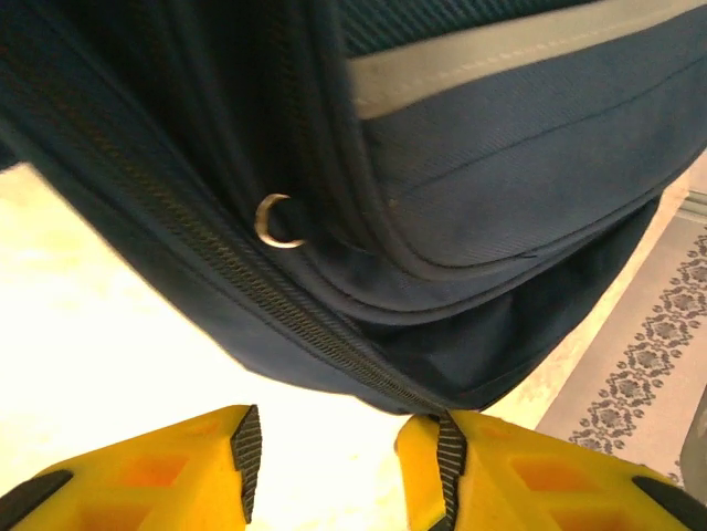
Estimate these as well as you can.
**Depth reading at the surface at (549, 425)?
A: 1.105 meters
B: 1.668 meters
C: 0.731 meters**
C: 0.731 meters

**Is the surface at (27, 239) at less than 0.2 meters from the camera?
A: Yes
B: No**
A: Yes

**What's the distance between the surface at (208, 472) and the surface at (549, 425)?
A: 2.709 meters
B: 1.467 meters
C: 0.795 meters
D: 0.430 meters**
C: 0.795 meters

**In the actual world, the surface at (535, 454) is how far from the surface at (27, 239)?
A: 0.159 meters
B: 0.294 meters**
A: 0.159 meters

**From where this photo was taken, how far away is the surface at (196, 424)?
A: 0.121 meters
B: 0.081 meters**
B: 0.081 meters

